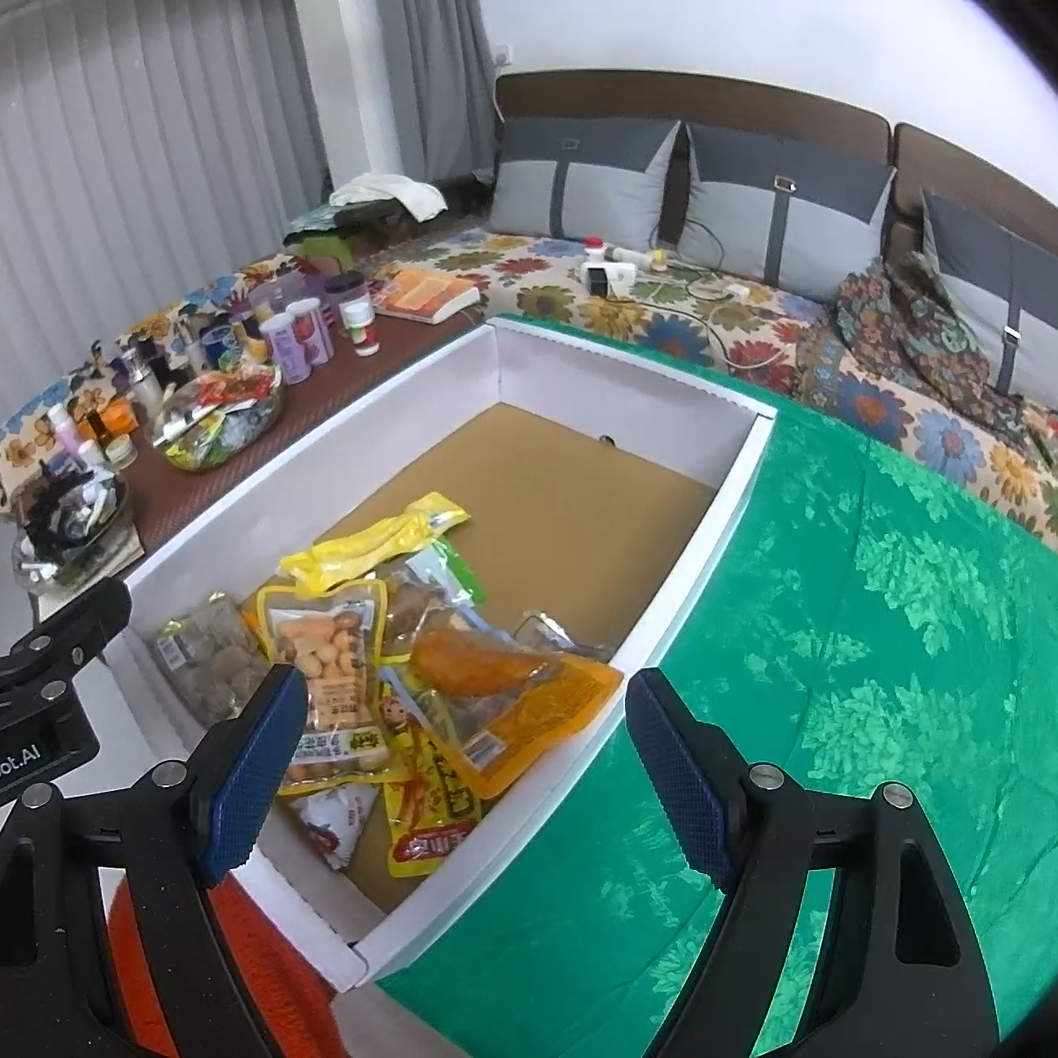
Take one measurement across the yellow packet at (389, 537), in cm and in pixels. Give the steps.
Physical size ≈ 16.4 cm
Edges: (292, 581), (461, 506)
Apparent size = sqrt((461 - 292)^2 + (581 - 506)^2) = 185 px
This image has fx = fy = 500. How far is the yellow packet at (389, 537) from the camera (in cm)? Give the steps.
Distance = focal length * physical size / apparent size = 500 * 16.4 / 185 = 44.3 cm
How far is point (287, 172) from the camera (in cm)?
232.4
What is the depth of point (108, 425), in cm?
77.9
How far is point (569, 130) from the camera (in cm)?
112.9
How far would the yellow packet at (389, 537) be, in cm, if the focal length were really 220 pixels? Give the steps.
Distance = focal length * physical size / apparent size = 220 * 16.4 / 185 = 19.5 cm
